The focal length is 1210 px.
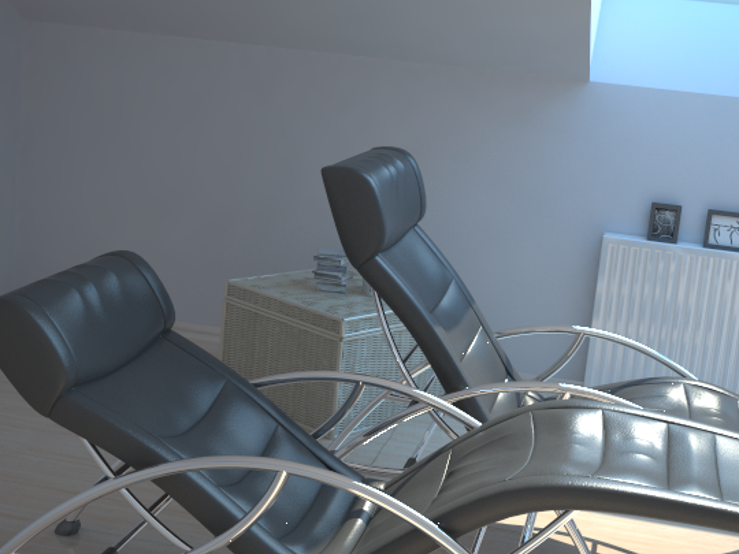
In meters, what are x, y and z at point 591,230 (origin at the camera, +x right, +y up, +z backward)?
(1.07, 0.22, -5.79)

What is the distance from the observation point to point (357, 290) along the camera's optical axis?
17.7 ft

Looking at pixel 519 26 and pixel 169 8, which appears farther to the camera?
pixel 169 8

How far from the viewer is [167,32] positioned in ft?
19.9

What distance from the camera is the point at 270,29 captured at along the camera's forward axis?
5.80 metres

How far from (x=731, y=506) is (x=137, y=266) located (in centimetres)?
183

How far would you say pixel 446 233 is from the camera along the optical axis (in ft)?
19.6

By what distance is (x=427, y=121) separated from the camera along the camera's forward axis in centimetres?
588

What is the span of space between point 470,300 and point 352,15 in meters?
1.74

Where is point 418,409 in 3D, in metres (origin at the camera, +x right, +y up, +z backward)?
(0.15, -0.42, -3.81)

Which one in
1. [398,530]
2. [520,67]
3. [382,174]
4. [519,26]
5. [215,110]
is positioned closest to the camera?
[398,530]

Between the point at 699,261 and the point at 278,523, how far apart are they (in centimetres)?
306

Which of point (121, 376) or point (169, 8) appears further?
point (169, 8)

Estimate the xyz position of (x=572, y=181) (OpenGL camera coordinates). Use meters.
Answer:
(0.97, 0.46, -5.77)

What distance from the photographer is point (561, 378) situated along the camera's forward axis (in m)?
5.97

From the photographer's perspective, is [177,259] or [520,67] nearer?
[520,67]

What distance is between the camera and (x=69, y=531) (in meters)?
3.92

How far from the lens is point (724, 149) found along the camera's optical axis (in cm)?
558

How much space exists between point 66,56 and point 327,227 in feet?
5.28

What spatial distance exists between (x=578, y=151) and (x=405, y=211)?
1.79m

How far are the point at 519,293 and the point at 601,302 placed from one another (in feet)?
1.39

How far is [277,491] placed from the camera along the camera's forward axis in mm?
2903

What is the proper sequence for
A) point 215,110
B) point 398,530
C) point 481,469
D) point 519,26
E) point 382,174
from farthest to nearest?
point 215,110, point 519,26, point 382,174, point 481,469, point 398,530
